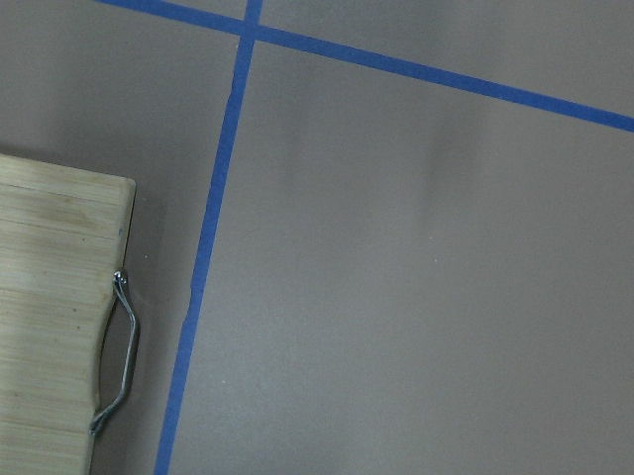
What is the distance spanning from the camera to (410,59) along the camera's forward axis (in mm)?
322

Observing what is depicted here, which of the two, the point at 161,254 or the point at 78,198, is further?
the point at 161,254

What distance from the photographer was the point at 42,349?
0.30m

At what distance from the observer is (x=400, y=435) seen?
1.123ft

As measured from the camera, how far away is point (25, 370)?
0.30 m

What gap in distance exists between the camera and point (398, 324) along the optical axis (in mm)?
336

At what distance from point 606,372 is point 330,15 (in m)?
0.34

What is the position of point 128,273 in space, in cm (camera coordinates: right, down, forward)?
(-13.2, 2.6, 31.7)

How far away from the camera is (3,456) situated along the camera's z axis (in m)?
0.30

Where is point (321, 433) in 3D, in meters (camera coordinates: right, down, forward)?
(0.002, 0.146, 0.337)

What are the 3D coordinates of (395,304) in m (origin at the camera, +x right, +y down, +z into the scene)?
(0.057, 0.050, 0.334)

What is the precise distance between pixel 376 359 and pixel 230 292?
0.12m

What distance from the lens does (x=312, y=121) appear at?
319 millimetres

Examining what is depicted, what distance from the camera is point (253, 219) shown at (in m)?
0.32

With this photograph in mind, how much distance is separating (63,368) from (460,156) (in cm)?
30.9

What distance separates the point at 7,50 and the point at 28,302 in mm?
166

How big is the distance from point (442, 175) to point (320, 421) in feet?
0.66

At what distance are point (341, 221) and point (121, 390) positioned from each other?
194 millimetres

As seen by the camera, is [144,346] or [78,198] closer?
[78,198]

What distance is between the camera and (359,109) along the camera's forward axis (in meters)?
0.32

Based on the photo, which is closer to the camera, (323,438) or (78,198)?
(78,198)
